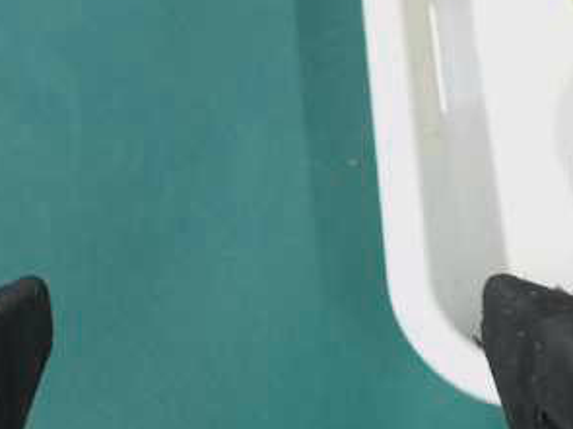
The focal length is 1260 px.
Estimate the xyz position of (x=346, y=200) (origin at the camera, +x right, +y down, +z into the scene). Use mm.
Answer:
(16, -4, 340)

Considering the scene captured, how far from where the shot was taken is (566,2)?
0.38 m

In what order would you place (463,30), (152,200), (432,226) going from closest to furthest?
(432,226) < (152,200) < (463,30)

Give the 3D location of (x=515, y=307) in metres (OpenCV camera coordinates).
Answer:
(0.025, 0.010, 0.139)

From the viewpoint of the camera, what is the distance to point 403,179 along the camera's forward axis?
0.30 metres

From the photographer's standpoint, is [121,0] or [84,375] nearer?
[84,375]

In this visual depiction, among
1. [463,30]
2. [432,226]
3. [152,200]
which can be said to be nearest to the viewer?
[432,226]

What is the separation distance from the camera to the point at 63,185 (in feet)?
1.10

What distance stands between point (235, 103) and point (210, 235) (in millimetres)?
41

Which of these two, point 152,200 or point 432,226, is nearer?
point 432,226

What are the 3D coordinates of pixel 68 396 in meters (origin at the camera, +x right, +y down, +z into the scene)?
(-0.053, 0.045, 0.308)

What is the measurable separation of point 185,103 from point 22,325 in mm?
211

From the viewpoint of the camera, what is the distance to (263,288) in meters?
0.33

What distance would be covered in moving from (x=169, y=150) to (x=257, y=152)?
0.078ft

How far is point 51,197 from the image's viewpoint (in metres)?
0.33

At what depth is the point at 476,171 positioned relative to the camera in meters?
0.35

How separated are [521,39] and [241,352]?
12.9 cm

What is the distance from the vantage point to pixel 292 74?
1.171 ft

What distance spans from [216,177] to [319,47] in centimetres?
5.2

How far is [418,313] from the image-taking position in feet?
0.94

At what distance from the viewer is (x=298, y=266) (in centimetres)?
33.0
